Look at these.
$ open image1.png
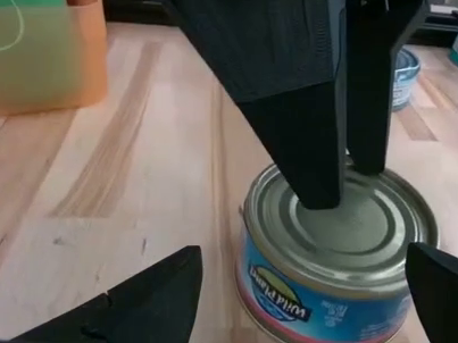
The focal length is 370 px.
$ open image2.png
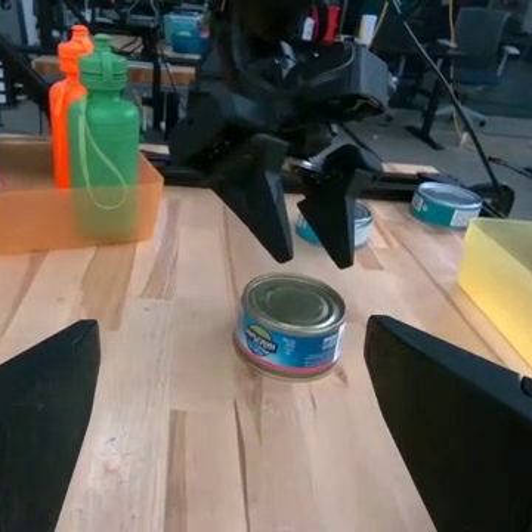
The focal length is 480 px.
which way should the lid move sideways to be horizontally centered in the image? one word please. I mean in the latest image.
Right.

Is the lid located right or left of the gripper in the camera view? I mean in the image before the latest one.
Right.

